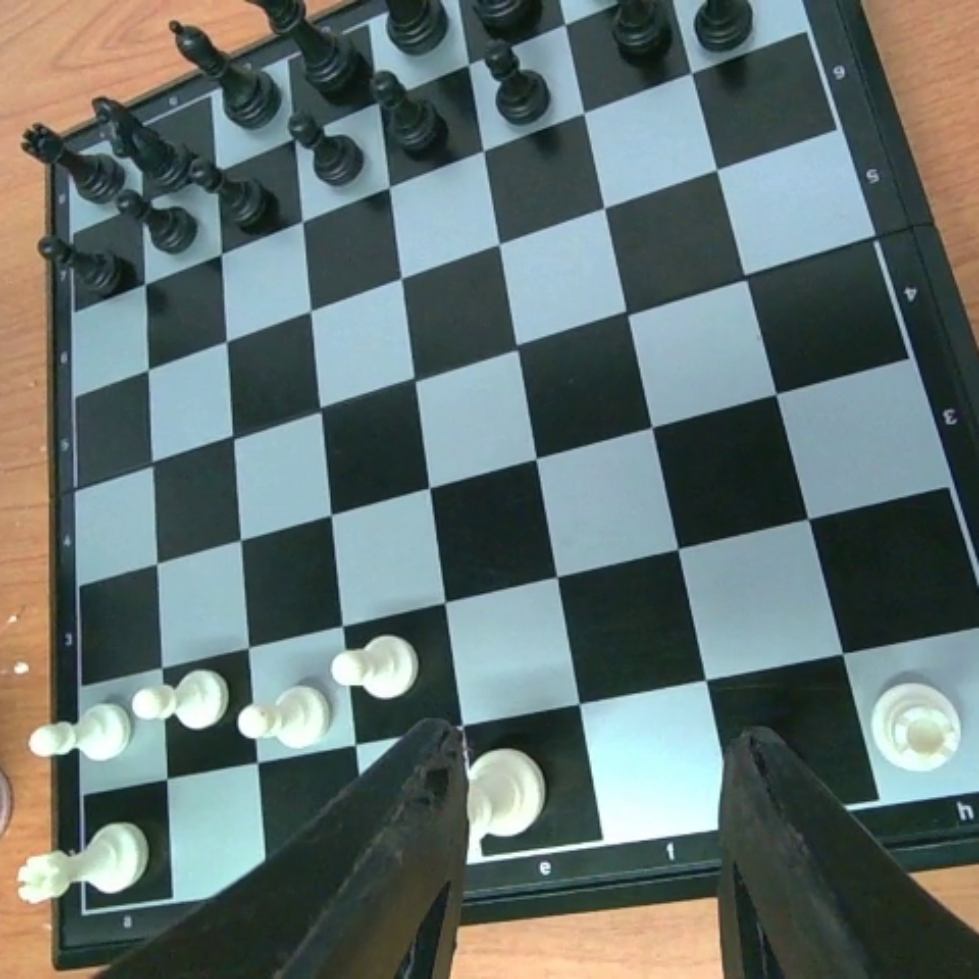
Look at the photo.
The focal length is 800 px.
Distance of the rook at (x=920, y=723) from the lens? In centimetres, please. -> 14.8
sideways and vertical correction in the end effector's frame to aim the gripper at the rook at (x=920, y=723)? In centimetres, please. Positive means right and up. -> 5.9, -3.5
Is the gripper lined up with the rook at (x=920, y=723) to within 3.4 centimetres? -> no
